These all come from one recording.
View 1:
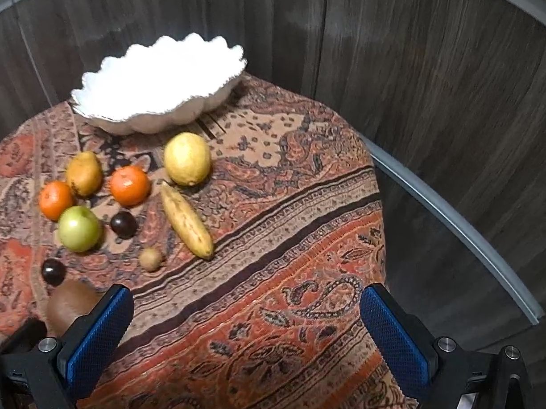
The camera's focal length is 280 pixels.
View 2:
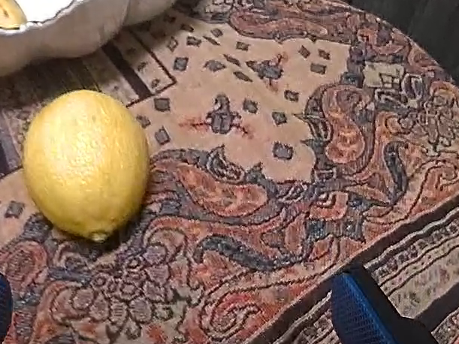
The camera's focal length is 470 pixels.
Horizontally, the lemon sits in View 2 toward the left.
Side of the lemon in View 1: left.
